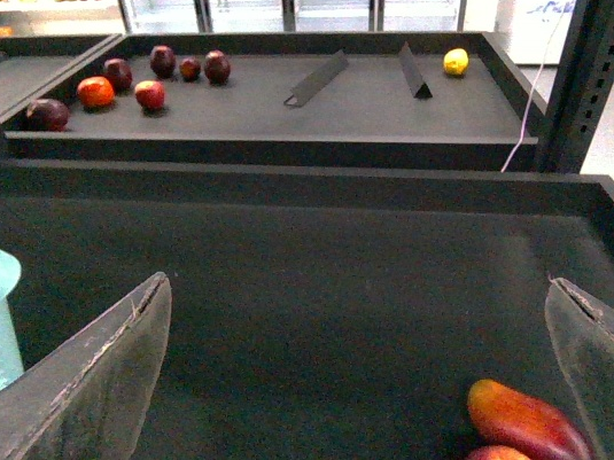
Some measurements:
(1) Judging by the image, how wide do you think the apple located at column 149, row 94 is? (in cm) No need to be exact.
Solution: 7 cm
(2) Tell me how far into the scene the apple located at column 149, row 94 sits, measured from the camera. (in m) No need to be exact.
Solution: 1.14 m
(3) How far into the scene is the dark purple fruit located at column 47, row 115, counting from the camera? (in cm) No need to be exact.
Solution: 102 cm
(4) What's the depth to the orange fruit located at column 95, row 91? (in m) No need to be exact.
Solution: 1.16 m
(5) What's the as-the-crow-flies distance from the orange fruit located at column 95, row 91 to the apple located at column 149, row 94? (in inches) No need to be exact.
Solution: 6 in
